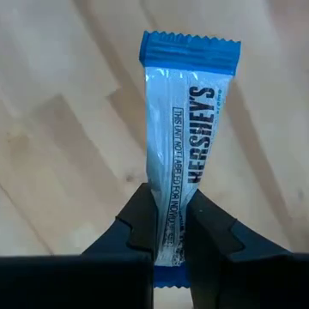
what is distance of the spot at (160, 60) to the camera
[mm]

It's about 82 millimetres away.

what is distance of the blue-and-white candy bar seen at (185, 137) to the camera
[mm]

It's about 86 millimetres away.

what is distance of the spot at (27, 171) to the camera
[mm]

It's about 238 millimetres away.

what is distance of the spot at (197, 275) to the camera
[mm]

It's about 77 millimetres away.

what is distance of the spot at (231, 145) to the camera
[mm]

It's about 257 millimetres away.

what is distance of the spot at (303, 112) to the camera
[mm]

It's about 256 millimetres away.

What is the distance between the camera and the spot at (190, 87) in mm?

Its depth is about 84 millimetres.

